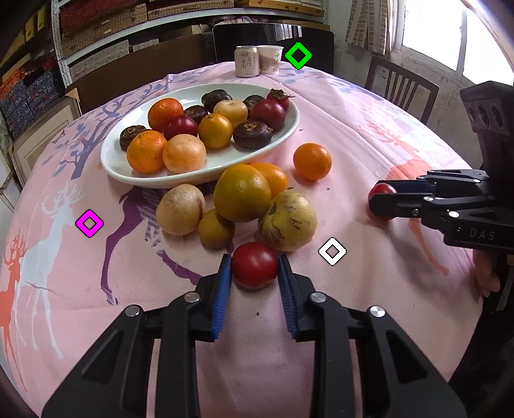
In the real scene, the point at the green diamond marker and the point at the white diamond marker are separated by 149.2 centimeters, point to point.
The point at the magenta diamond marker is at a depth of 15.8 centimeters.
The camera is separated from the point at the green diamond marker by 106.3 centimeters.
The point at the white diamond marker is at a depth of 14.0 centimeters.
